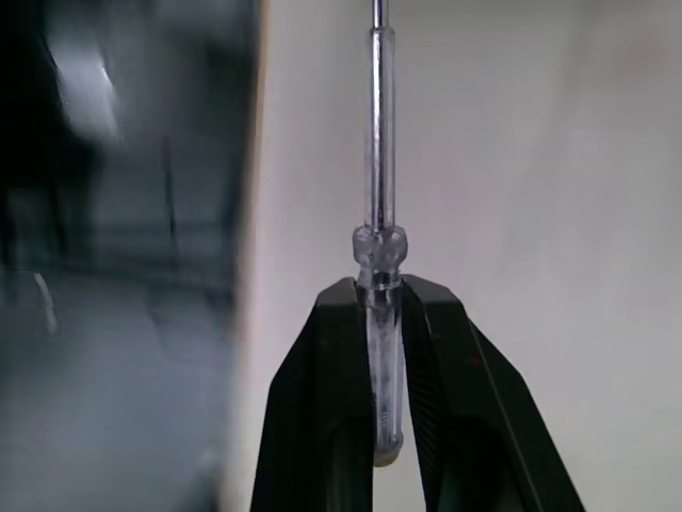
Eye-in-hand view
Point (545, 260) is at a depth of 17 centimeters.
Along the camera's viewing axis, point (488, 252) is 17 centimeters out.
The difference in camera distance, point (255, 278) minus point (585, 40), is 4 centimeters.
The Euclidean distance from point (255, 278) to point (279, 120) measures 7 centimeters.
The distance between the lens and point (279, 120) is 18 centimeters.
